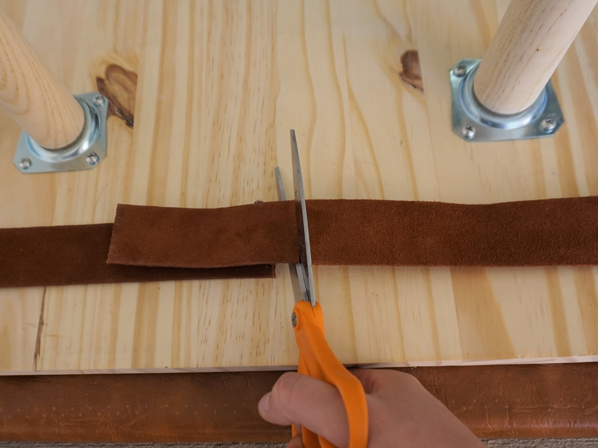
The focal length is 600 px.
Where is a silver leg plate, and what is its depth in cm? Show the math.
Location: (496, 122)
Edges: (453, 99), (560, 126)
Span in the image = √((560 − 453)² + (126 − 99)²) = 110 px
Actual span ≈ 6.6 cm
Distance = focal length × actual span ÷ span in the image = 600 × 6.6 ÷ 110 = 36.0 cm
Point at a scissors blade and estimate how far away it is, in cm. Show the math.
Location: (301, 224)
Edges: (292, 130), (312, 305)
Span in the image = √((312 − 292)² + (305 − 130)²) = 176 px
Actual span ≈ 9.2 cm
Distance = focal length × actual span ÷ span in the image = 600 × 9.2 ÷ 176 = 31.4 cm
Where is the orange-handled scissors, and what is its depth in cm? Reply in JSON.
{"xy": [321, 356], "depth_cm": 27.5}
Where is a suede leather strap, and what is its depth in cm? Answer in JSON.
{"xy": [39, 259], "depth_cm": 35.0}
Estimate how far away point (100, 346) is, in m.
0.34
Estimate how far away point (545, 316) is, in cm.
32.2
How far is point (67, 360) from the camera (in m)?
0.34
